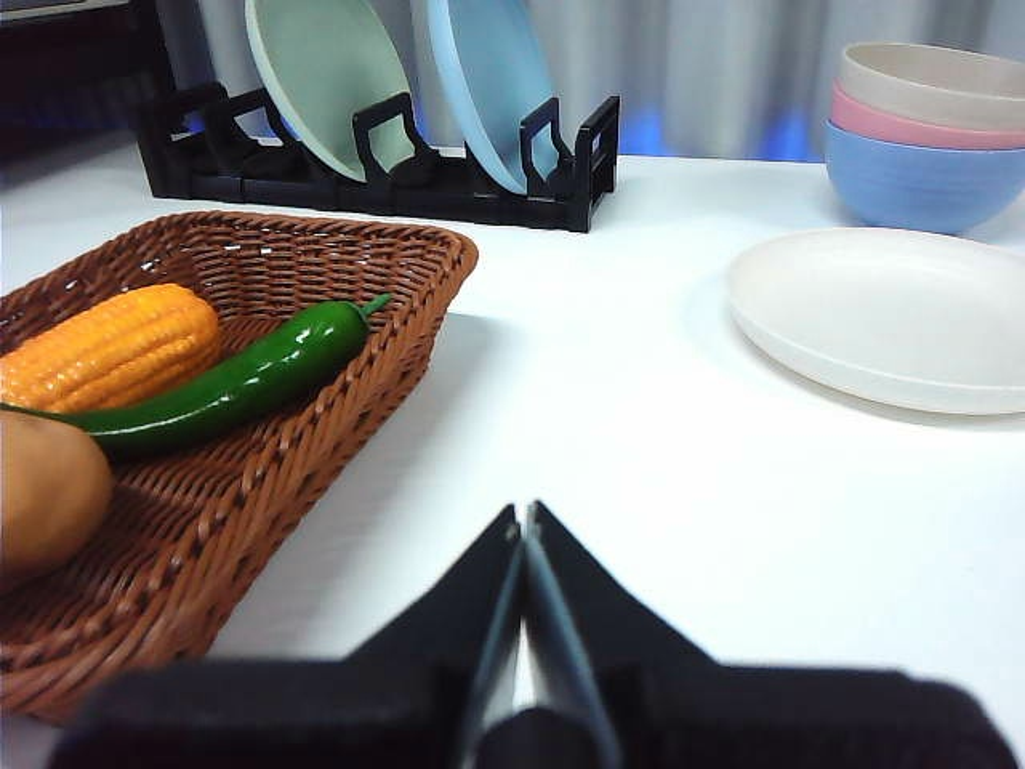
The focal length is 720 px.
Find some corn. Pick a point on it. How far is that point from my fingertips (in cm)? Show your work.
Where the fingertips would meet: pixel (531, 555), depth ≈ 12.3 cm
Corn: pixel (111, 346), depth ≈ 30.0 cm
Forward = object depth - fingertip depth = 30.0 - 12.3 = 17.7 cm
Right of the fingertips ≈ -17.2 cm
Down from the fingertips ≈ -4.4 cm
Total distance = √(forward² + right² + down²) = √(17.7² + (-17.2)² + (-4.4)²) = 25.1 cm
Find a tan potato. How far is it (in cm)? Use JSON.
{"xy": [47, 489], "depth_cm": 22.6}
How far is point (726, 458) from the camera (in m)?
0.318
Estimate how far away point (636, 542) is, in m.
0.277
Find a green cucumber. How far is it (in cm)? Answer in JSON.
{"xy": [242, 383], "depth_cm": 31.0}
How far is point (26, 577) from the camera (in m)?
0.229
